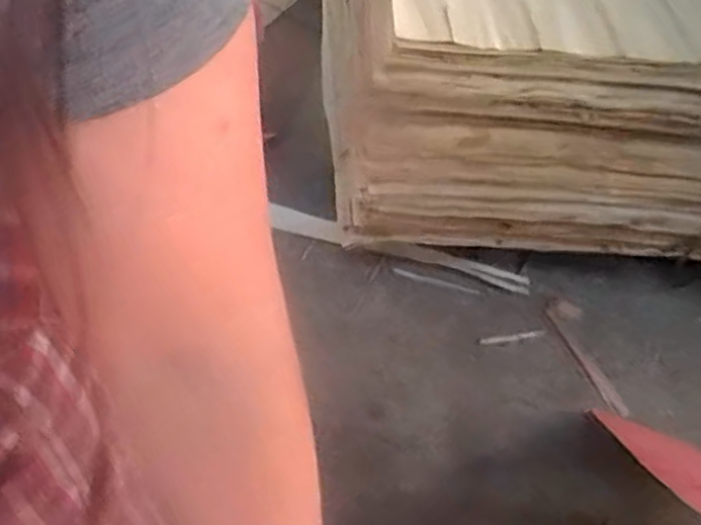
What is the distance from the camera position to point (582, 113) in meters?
1.29

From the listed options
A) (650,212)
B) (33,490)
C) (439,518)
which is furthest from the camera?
(650,212)

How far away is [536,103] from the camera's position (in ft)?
4.17

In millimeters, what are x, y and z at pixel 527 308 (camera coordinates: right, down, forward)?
(383, 98, 1535)

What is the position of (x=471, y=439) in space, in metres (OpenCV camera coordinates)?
(0.228, 0.337, 1.334)

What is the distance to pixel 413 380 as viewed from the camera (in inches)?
54.60

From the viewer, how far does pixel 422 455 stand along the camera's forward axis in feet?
4.24

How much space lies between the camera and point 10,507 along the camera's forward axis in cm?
39.4

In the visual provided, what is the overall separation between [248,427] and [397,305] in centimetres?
123.4

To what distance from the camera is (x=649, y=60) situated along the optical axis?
1220mm

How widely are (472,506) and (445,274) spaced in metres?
0.51

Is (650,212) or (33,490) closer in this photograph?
(33,490)

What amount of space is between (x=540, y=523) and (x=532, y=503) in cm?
3.8

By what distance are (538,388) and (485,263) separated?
0.957ft

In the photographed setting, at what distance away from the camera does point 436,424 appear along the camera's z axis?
1344 millimetres

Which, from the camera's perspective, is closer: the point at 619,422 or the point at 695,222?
the point at 619,422

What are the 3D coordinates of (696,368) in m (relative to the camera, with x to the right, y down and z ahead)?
(0.719, 0.221, 1.514)

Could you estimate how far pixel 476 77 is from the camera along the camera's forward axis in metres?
1.21

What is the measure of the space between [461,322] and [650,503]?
18.93 inches

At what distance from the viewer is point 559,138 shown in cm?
133.8

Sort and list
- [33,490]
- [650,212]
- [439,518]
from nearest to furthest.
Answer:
[33,490] < [439,518] < [650,212]

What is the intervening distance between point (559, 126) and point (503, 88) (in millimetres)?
154
